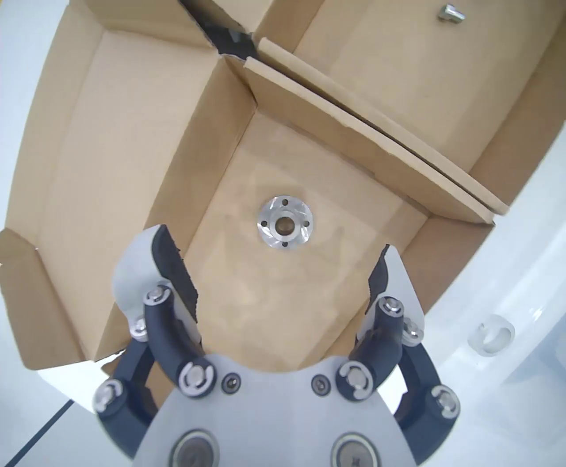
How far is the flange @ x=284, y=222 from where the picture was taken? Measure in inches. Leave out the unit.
8.0
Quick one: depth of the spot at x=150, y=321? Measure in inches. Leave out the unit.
2.7
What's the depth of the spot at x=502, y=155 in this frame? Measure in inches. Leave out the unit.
6.6
